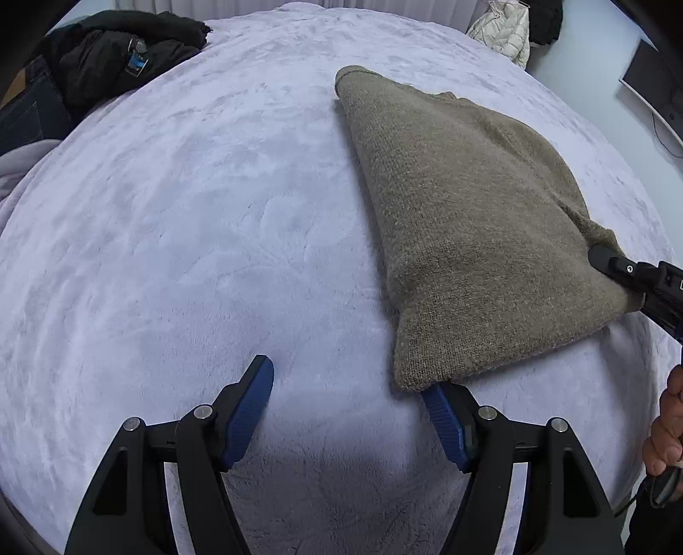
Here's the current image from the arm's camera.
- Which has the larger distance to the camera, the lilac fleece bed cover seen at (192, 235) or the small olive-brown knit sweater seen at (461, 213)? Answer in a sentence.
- Looking at the lilac fleece bed cover seen at (192, 235) and the small olive-brown knit sweater seen at (461, 213), the one further back is the lilac fleece bed cover.
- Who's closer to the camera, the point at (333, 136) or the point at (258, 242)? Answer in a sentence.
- Of the point at (258, 242) and the point at (333, 136), the one nearer the lens is the point at (258, 242).
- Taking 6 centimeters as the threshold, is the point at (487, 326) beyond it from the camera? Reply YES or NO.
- YES
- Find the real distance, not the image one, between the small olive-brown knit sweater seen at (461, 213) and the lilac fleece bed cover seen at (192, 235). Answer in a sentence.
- The direct distance between the small olive-brown knit sweater seen at (461, 213) and the lilac fleece bed cover seen at (192, 235) works out to 14.5 centimeters.
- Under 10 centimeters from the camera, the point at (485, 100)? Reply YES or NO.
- NO
